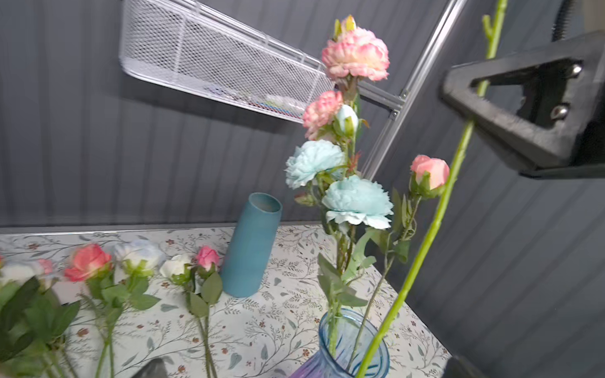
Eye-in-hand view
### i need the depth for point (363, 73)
Approx. 0.317 metres.

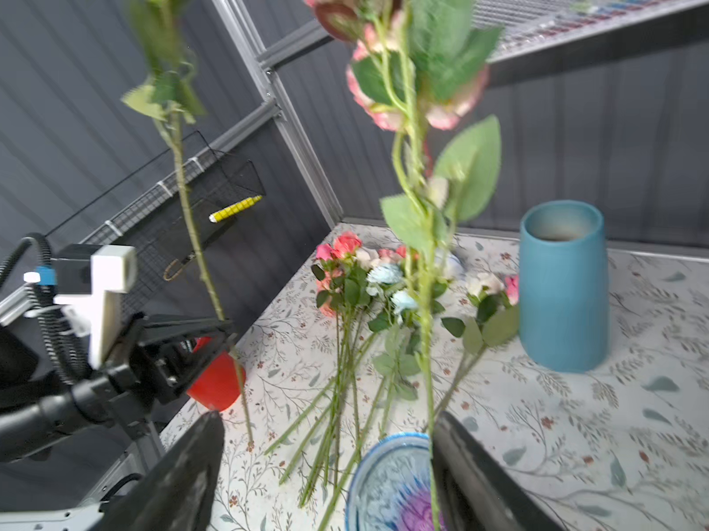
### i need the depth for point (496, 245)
Approx. 0.642 metres.

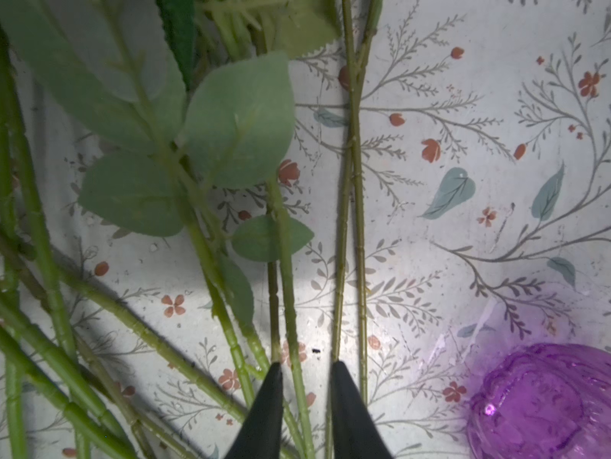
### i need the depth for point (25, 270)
Approx. 0.115 metres.

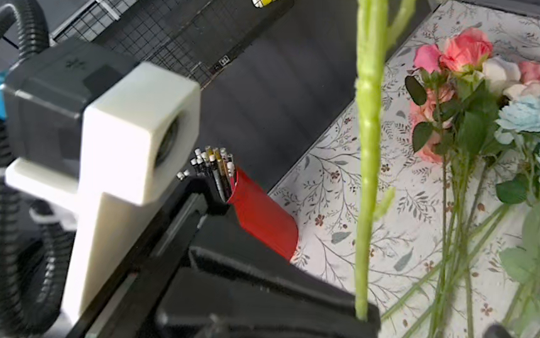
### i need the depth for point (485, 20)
Approx. 0.666 metres.

